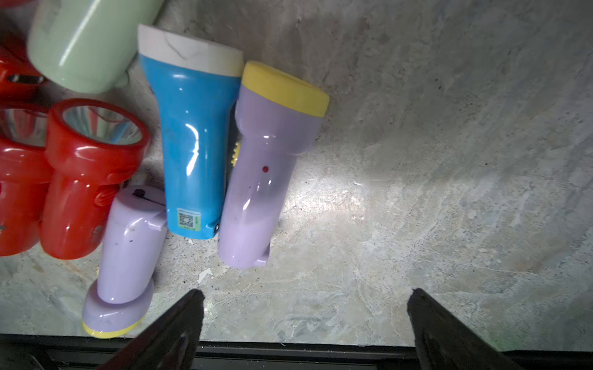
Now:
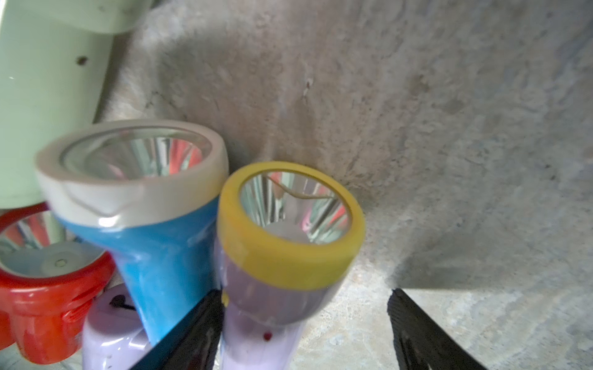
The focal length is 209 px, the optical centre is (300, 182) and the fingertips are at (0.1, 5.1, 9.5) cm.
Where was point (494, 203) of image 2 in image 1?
[410, 106]
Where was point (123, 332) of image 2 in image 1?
[147, 211]
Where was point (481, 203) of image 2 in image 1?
[403, 107]
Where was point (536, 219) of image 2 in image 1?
[434, 117]
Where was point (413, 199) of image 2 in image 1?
[362, 104]
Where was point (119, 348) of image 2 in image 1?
[141, 224]
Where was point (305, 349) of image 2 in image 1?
[287, 245]
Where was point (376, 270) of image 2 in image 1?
[340, 163]
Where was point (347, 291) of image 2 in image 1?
[319, 184]
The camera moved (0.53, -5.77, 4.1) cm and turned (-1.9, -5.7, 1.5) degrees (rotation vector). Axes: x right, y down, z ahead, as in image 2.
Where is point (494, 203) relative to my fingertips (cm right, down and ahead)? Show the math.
In image 1: (410, 106)
Lens distortion: small
Corrected for the turn = (410, 106) rotated by (1.9, 5.7, -1.5) degrees = (438, 90)
Parallax in y = 90 - 203 = -113 px
Pixels from centre = 90 - 182 = -92 px
Depth = (focal length × move down - pixels from centre × move ahead) / parallax = (209 × (-5.77) - (-92) × 4.1) / (-113) = (-1205.93 - (-377.2)) / (-113) = -828.73 / (-113) = 7.3 cm
Right of the camera = (x - centre x) × depth / focal length = (494 - 300) × 7.3 / 209 = 6.8 cm
Down from the camera = (y - centre y) × depth / focal length = (203 - 182) × 7.3 / 209 = 0.7 cm
From the fingertips = (right, down, depth) - fingertips = (6.8, 0.7, 7.3) - (0.1, 5.1, 9.5) = (6.7, -4.4, -2.2) cm
Between the fingers? no
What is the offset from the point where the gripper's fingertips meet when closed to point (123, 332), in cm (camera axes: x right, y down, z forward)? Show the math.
In image 1: (147, 211)
Lens distortion: small
Corrected for the turn = (147, 211) rotated by (1.9, 5.7, -1.5) degrees = (178, 206)
Parallax in y = 206 - 332 = -126 px
Pixels from centre = 206 - 182 = 24 px
Depth = (focal length × move down - pixels from centre × move ahead) / parallax = (209 × (-5.77) - 24 × 4.1) / (-126) = (-1205.93 - 98.4) / (-126) = -1304.33 / (-126) = 10.4 cm
Right of the camera ≈ -8.9 cm
Down from the camera ≈ 7.0 cm
From the fingertips = (right, down, depth) - fingertips = (-8.9, 7.0, 10.4) - (0.1, 5.1, 9.5) = (-9.0, 1.9, 0.9) cm
Between the fingers? no
